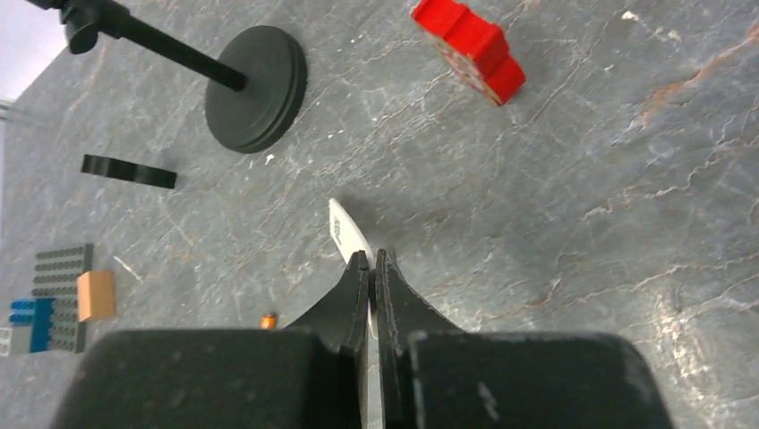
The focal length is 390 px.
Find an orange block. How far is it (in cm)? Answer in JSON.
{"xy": [96, 295], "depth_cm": 41.7}
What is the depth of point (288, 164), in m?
0.321
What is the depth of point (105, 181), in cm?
47.6
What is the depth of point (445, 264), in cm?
24.2
